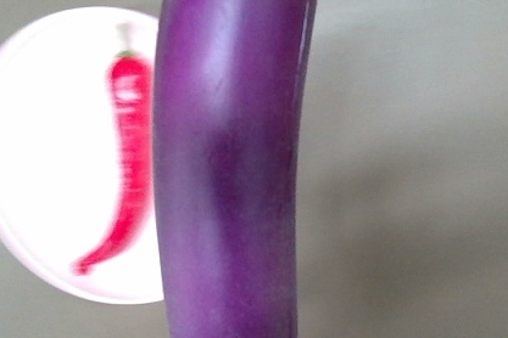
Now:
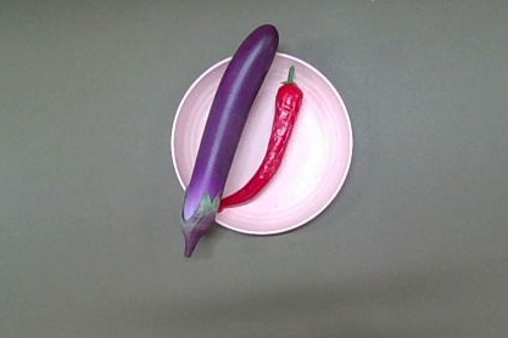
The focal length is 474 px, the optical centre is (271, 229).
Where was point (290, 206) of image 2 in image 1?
hidden
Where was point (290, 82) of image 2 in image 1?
[128, 51]
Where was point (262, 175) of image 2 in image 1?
[124, 214]
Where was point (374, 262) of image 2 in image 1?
[332, 306]
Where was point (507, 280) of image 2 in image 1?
out of view
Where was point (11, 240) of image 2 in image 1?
out of view
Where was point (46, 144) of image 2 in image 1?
out of view
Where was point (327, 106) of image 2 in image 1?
hidden
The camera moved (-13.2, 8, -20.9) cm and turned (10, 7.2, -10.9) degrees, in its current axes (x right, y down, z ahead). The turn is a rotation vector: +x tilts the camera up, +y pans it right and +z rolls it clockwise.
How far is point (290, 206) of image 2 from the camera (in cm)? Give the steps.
In image 1: hidden, so can't triangulate
Depth by eye ≈ 52.8 cm
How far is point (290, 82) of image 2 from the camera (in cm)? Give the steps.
In image 1: (128, 51)
Lens distortion: small
Without the rotation = (128, 51) rotated by (-10, -7.2, 10.9) degrees = (99, 106)
Disparity in x = 99 - 290 = -191 px
Pixels from centre = 99 - 271 = -172 px
Depth = (focal length · move right - pixels from centre · move ahead) / disparity = (474 · (-13.2) - (-172) · (-20.9)) / (-191) = (-6256.8 - 3594.8) / (-191) = -9851.6 / (-191) = 51.6 cm
